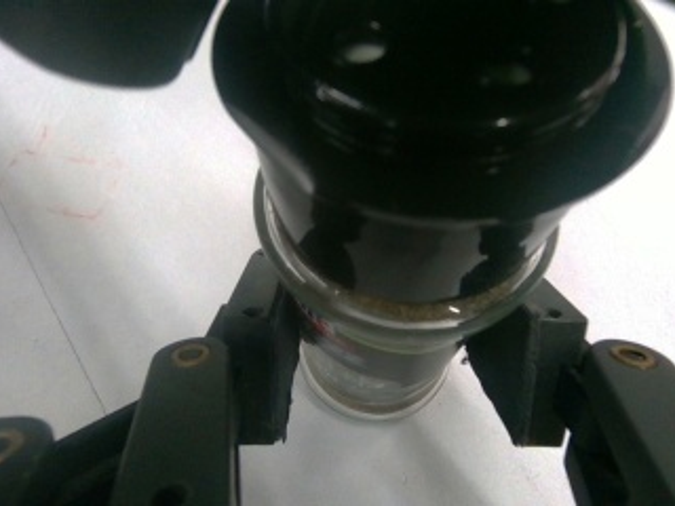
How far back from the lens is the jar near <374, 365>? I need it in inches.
2.7
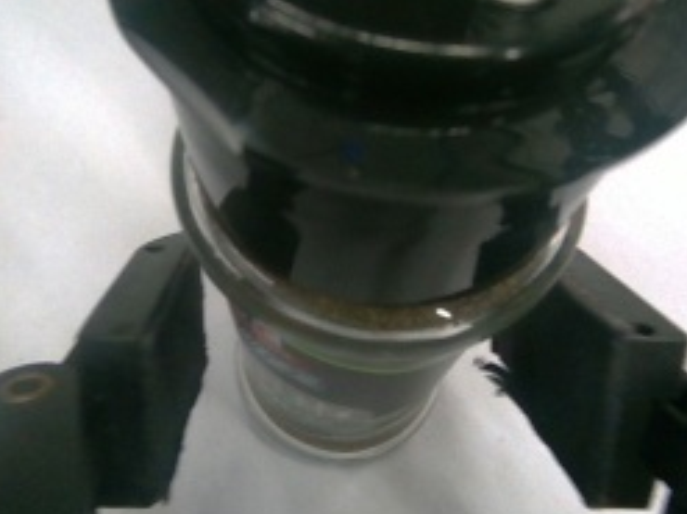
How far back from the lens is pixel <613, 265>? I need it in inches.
5.8
